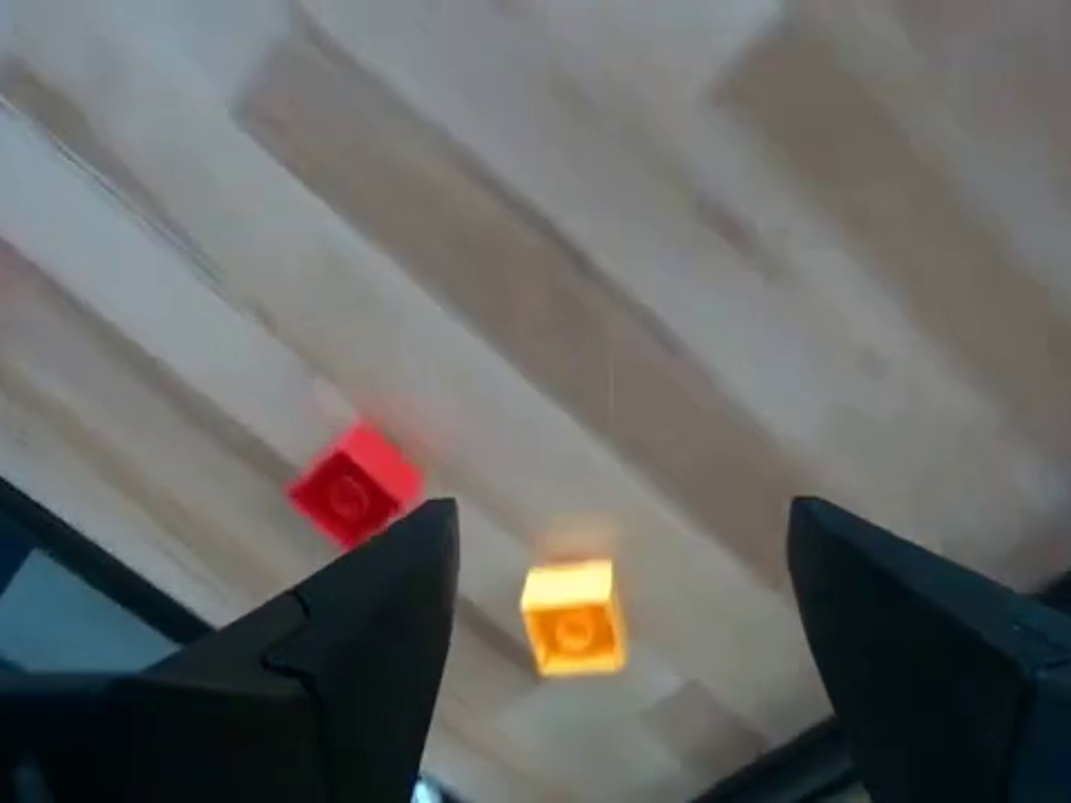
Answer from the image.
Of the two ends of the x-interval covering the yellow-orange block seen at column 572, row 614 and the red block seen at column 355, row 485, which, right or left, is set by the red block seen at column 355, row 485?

left

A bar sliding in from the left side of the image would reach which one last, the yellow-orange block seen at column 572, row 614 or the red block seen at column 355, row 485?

the yellow-orange block

